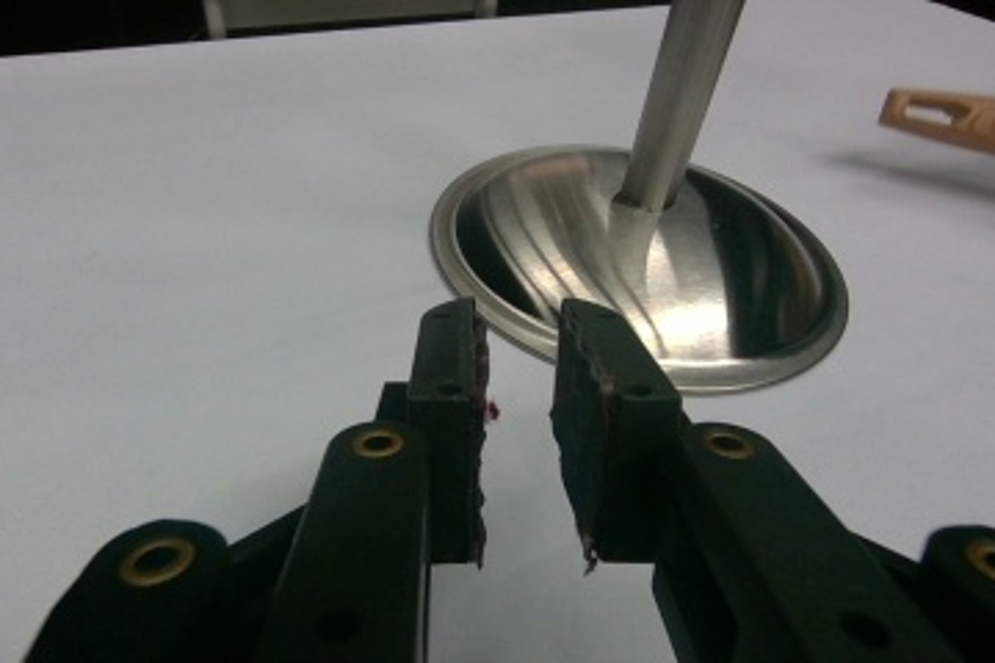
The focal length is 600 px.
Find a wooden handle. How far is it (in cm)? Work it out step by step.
Pixel: (993, 125)
Edge pixels: (962, 145), (972, 96)
Apparent size = sqrt((972 - 962)**2 + (145 - 96)**2) = 50 px
Actual size ~ 2.0 cm
Depth = focal length * actual size / apparent size = 600 * 2.0 / 50 = 24.0 cm
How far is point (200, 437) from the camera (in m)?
0.15
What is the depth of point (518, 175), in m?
0.24
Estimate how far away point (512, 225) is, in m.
0.22
